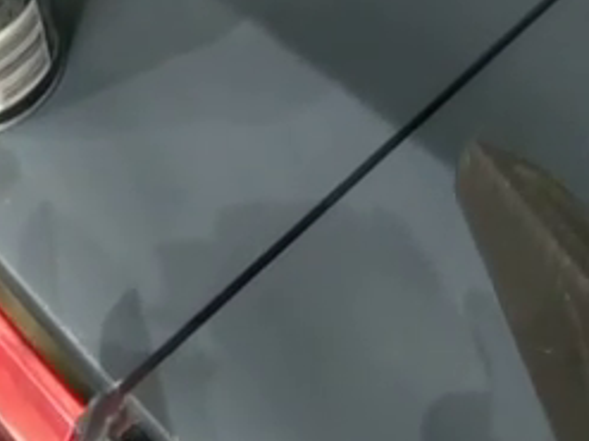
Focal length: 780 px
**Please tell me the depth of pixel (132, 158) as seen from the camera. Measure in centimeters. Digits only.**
24.8

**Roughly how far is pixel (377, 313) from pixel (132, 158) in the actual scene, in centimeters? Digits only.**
8.9

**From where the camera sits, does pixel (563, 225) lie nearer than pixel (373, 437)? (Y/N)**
Y

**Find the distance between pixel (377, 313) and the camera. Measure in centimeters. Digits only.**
23.5

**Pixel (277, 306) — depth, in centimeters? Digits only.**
23.1

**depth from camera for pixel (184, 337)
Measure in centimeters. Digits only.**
22.4

